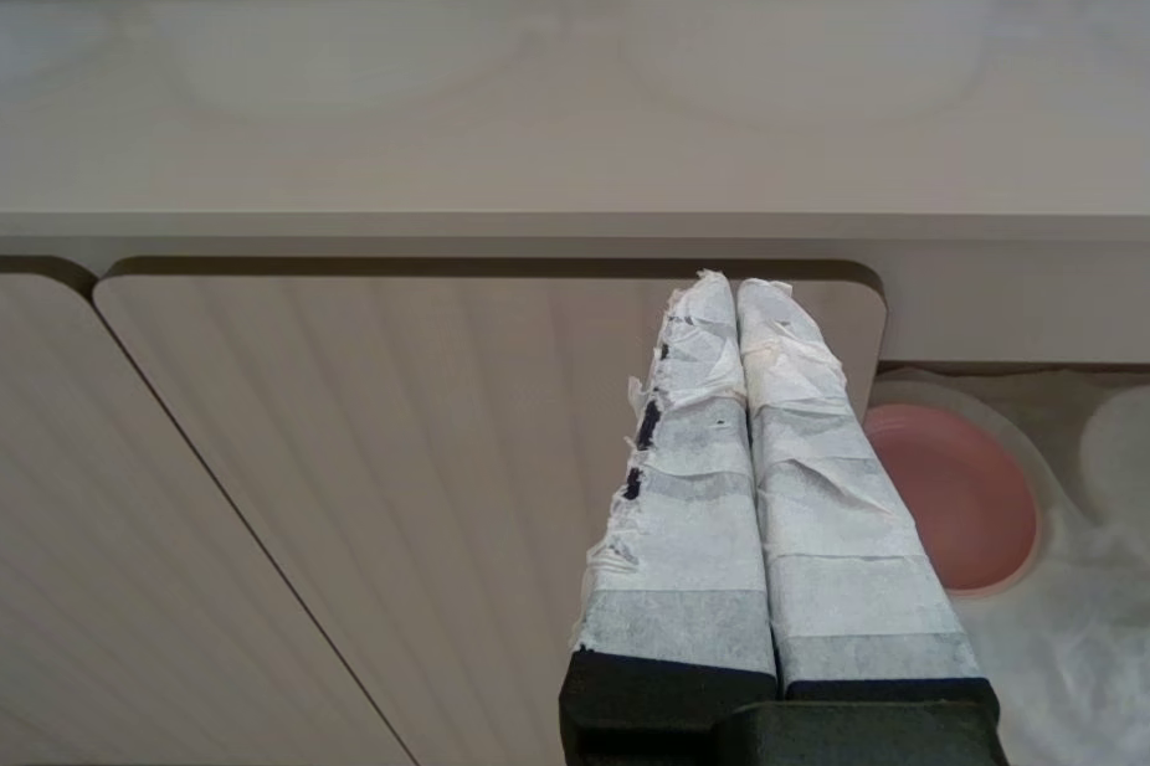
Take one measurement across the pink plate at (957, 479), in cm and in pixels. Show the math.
Physical size ≈ 17.7 cm
Edges: (920, 406), (1010, 582)
Size in pixels = √((1010 - 920)² + (582 - 406)²) = 198 px
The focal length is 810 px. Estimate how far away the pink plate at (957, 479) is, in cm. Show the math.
Depth = focal length × physical size / size in pixels = 810 × 17.7 / 198 = 72.4 cm
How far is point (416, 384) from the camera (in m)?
0.43
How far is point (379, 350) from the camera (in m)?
0.41
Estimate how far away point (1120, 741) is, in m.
0.74
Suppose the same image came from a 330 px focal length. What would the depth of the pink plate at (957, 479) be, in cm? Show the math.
Depth = focal length × physical size / size in pixels = 330 × 17.7 / 198 = 29.5 cm
